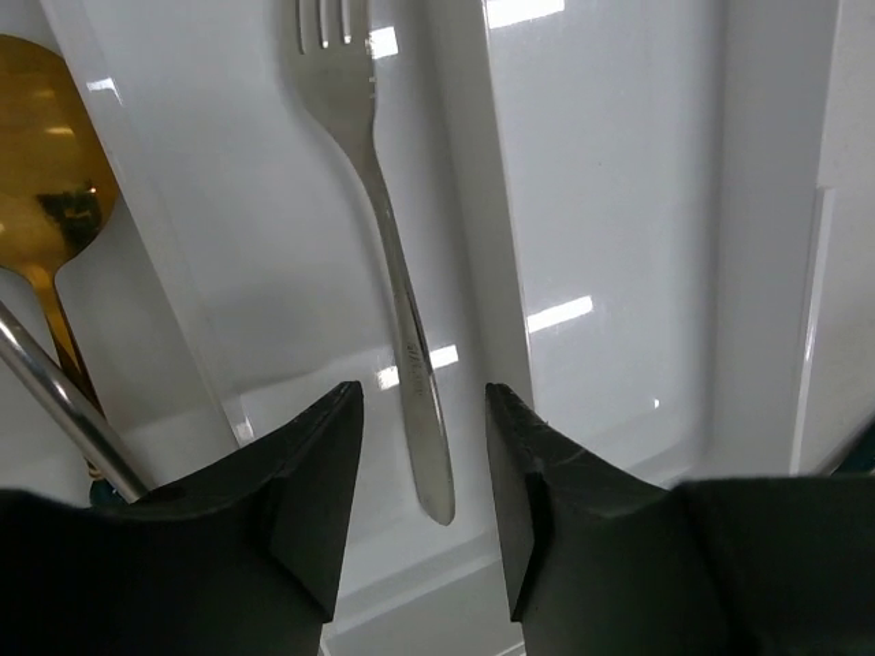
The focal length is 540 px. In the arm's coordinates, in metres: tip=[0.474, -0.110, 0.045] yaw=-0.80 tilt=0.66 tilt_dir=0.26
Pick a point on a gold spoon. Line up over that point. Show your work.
Gold spoon: pixel (59, 190)
Spot straight below the gripper: (397, 365)
Offset right in the image: about -0.078 m
Offset up in the image: about 0.056 m
Image right, in the arm's axes = (cos(yaw), sin(yaw)) = (cos(-0.80), sin(-0.80)) = (0.697, -0.717)
Image up, in the arm's axes = (-sin(yaw), cos(yaw)) = (0.717, 0.697)
Move = offset right * image right + offset up * image up = -0.078 * (0.697, -0.717) + 0.056 * (0.717, 0.697) = (-0.014, 0.095) m
Goal = tip + move = (0.474, -0.110) + (-0.014, 0.095) = (0.460, -0.015) m
Length of the move = sqrt((-0.014)^2 + 0.095^2) = 0.096 m
Already lined up (within 0.02 m)? 0.096 >= 0.02, so no
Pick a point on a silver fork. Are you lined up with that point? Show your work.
Silver fork: pixel (332, 62)
Spot straight below the gripper: (397, 365)
Offset right in the image: about -0.016 m
Offset up in the image: about 0.085 m
Image right, in the arm's axes = (cos(yaw), sin(yaw)) = (cos(-0.80), sin(-0.80)) = (0.697, -0.717)
Image up, in the arm's axes = (-sin(yaw), cos(yaw)) = (0.717, 0.697)
Move = offset right * image right + offset up * image up = -0.016 * (0.697, -0.717) + 0.085 * (0.717, 0.697) = (0.050, 0.071) m
Goal = tip + move = (0.474, -0.110) + (0.050, 0.071) = (0.524, -0.039) m
Length of the move = sqrt(0.050^2 + 0.071^2) = 0.087 m
Lined up (within 0.02 m)? 0.087 >= 0.02, so no
